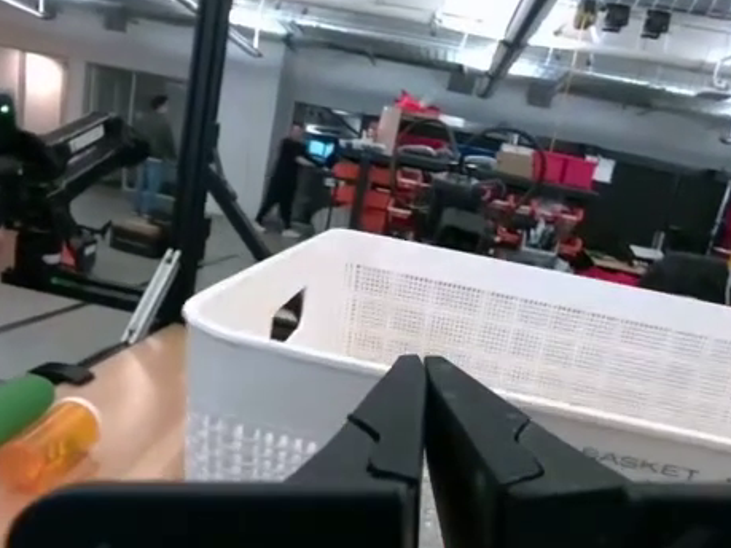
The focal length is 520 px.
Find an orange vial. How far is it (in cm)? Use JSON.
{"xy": [39, 457], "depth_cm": 36.6}
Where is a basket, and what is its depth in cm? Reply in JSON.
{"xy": [693, 389], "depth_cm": 39.3}
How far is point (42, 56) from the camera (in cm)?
434.0
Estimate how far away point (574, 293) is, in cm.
39.6
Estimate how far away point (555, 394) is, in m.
0.409
